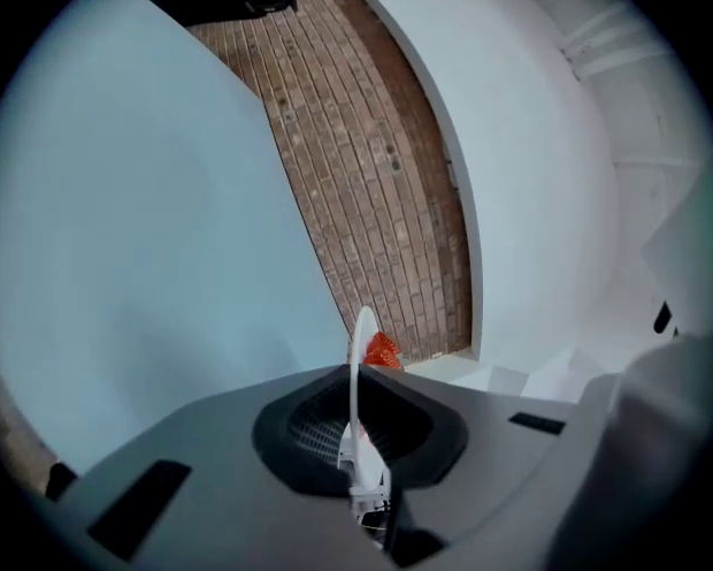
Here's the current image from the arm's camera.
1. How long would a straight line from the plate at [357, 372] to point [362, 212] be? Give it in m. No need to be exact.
~0.67 m.
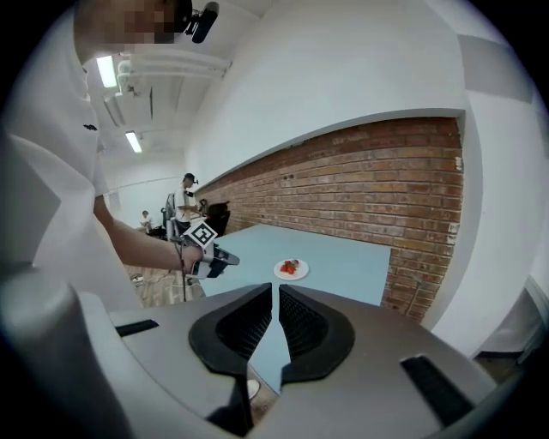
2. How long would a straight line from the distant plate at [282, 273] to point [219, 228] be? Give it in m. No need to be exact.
~1.17 m.
